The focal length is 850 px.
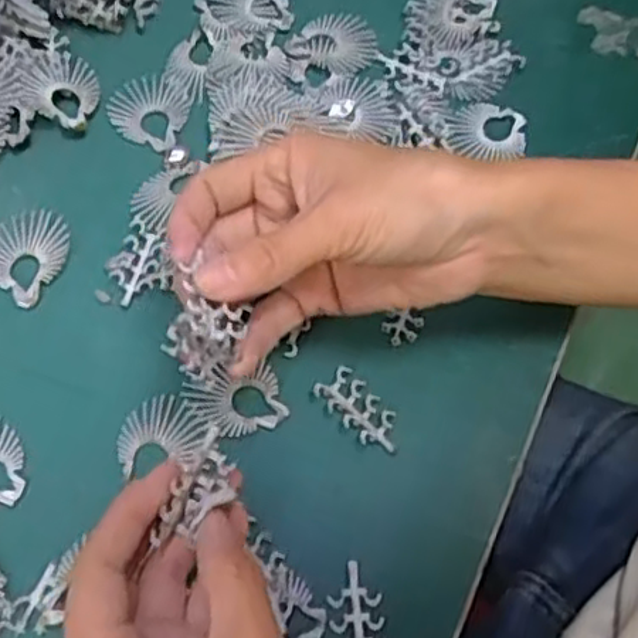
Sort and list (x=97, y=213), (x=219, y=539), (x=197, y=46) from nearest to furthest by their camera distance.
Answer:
(x=219, y=539) < (x=97, y=213) < (x=197, y=46)

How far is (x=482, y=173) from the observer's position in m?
0.298

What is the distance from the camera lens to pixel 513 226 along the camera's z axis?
11.82 inches

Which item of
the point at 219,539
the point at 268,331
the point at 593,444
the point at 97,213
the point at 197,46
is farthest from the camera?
the point at 593,444

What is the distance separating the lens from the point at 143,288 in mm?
382

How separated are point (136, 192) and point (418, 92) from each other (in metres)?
0.151

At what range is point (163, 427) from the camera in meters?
0.360

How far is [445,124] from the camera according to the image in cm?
42.4

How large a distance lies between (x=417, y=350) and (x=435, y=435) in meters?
0.039

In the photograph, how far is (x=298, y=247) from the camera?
0.285 m

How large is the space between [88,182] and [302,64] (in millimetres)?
128

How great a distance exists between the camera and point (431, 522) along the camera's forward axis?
35.2 cm

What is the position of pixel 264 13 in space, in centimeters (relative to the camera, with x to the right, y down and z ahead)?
(-2.9, -16.4, 45.2)

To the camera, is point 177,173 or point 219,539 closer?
point 219,539

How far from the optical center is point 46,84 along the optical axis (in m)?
0.414

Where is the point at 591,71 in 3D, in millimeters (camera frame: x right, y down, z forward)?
(145, -131, 452)

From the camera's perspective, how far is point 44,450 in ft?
1.179

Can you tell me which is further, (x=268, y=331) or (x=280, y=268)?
(x=268, y=331)

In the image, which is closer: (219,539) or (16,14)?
(219,539)

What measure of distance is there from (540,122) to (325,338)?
16.5 centimetres

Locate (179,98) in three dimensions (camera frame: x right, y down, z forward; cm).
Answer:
(-7.1, -11.2, 42.7)

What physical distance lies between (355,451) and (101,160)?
188 millimetres

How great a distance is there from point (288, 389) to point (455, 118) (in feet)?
0.549
